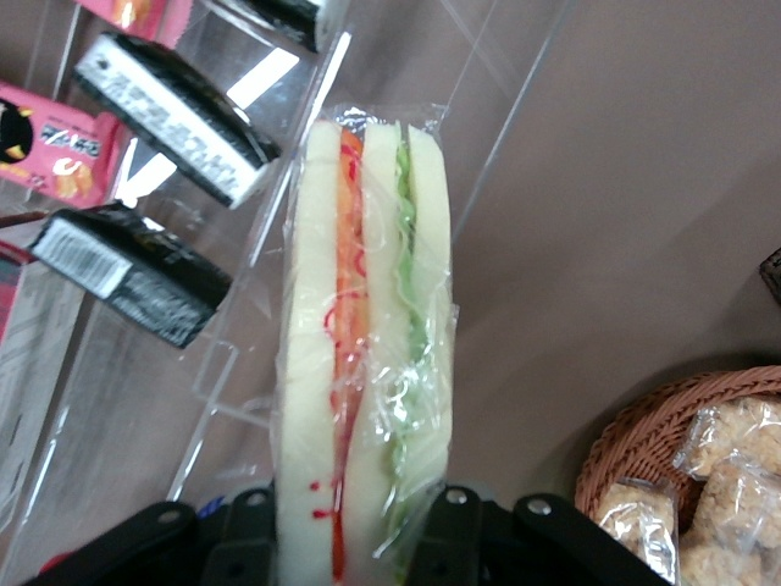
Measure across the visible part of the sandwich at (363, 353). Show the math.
True size: about 4.5 cm
Endpoints: (281, 352), (452, 356)
Size in pixels = sqrt((452 - 281)^2 + (356 - 352)^2) = 171 px
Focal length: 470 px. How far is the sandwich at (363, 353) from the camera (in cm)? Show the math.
Depth = focal length * true size / size in pixels = 470 * 4.5 / 171 = 12.4 cm
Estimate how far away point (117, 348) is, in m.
0.343
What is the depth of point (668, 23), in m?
0.324
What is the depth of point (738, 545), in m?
0.360
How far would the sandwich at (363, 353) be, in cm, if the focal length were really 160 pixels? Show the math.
Depth = focal length * true size / size in pixels = 160 * 4.5 / 171 = 4.2 cm
